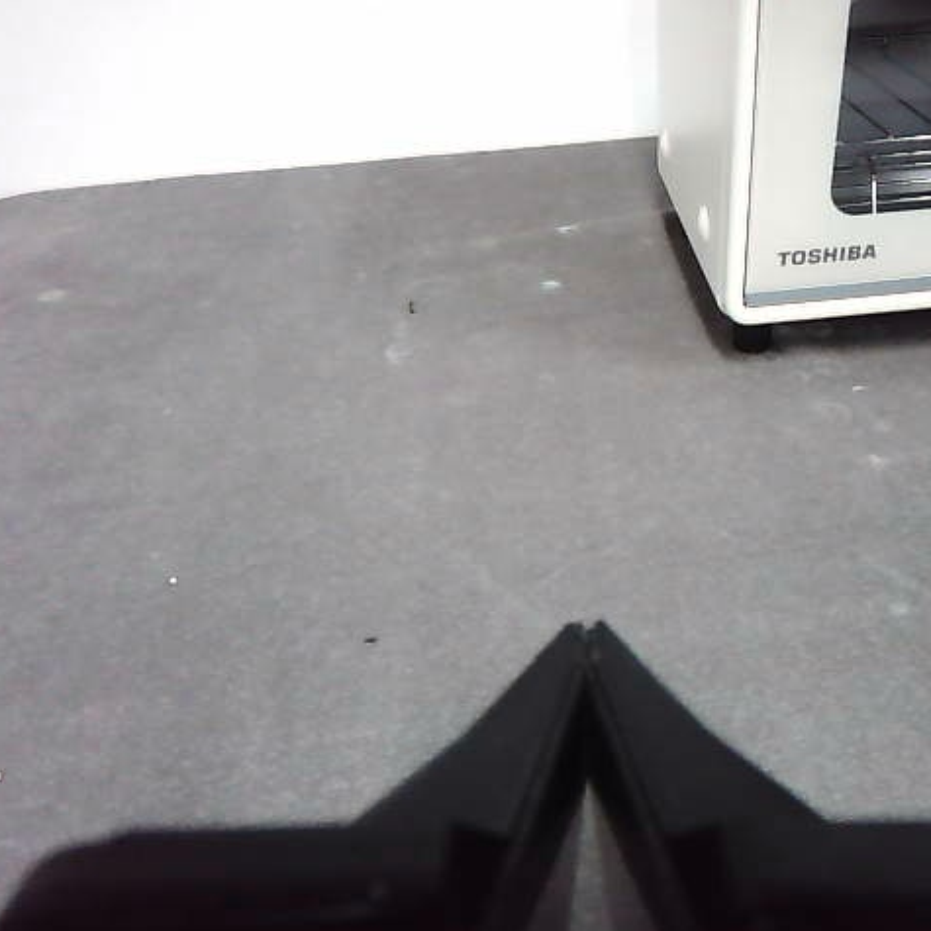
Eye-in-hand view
From the tips of the fingers, how far forward along the approach axis is the toaster oven?
Looks like 26.0 centimeters.
Determine whether the toaster oven is positioned to the right of the gripper in the frame. Reply YES or NO.
YES
Say whether I should move up or down, in my camera's view, to point at the toaster oven.
Go up.
